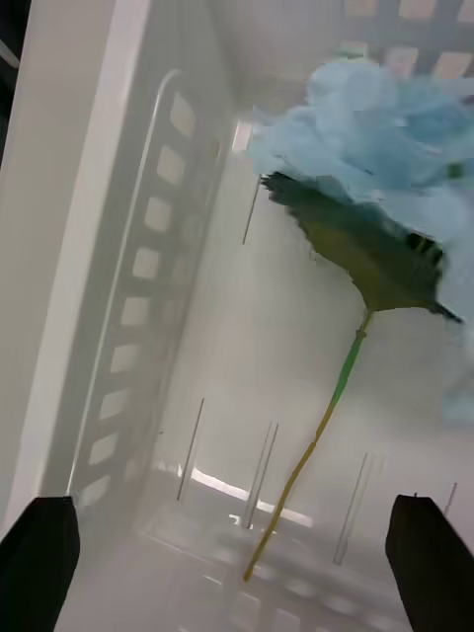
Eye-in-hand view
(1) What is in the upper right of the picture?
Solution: It is a pale blue flower head that looks artificial.
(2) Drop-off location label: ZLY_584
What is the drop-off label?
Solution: ZLY_584
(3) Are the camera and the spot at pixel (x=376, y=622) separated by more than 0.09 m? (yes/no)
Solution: Yes.
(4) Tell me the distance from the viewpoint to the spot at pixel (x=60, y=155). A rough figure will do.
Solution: 0.28 m.
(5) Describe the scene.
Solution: An artificial-looking flower with pale petals, dark leaves and a thin stem lies in a white plastic basket with slotted sides. Two dark gripper fingers are visible at the bottom corners of the picture.
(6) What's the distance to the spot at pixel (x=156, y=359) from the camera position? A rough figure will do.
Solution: 0.24 m.
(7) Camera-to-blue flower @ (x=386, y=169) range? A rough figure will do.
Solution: 0.14 m.
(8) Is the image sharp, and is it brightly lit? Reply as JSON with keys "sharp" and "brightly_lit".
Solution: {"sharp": false, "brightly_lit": false}
